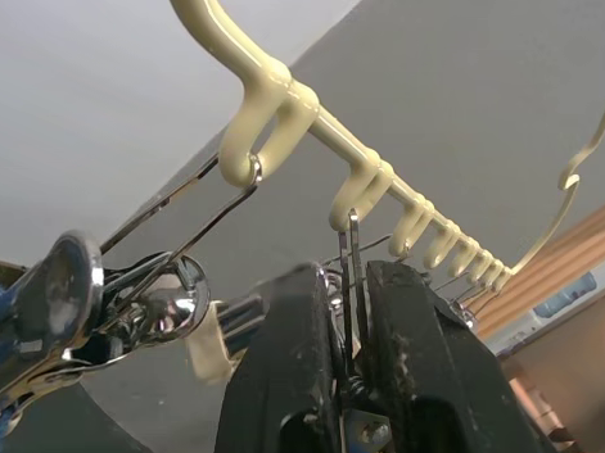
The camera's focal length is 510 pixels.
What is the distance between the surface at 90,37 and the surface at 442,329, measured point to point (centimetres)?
92.1 cm.
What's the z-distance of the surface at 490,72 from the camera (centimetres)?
81.2 cm.
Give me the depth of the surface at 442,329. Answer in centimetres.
7.8 cm.
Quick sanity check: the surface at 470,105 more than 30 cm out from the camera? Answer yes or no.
Yes.
